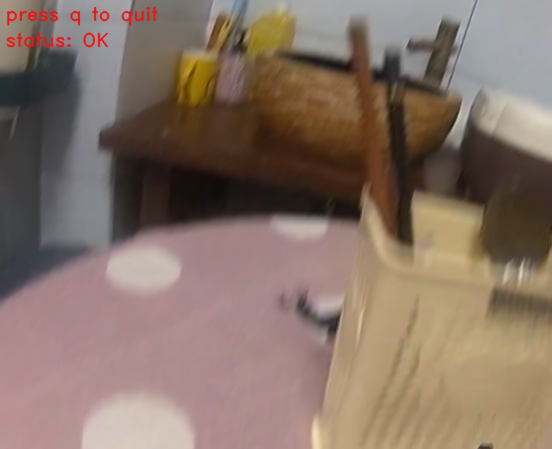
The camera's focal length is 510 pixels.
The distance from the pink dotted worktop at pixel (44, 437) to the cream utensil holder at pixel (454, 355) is 232 mm.
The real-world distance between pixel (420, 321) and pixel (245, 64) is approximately 934 mm.
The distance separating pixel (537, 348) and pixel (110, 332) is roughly 286 mm.
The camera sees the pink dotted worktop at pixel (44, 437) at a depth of 255 mm.
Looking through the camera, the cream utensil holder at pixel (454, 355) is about 200 mm away.
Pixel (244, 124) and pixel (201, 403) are 703 mm apart.
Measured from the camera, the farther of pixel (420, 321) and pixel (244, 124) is pixel (244, 124).
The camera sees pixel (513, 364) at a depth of 203 mm.
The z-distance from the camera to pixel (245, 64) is 1037 mm.
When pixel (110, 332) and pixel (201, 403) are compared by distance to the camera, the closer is pixel (201, 403).
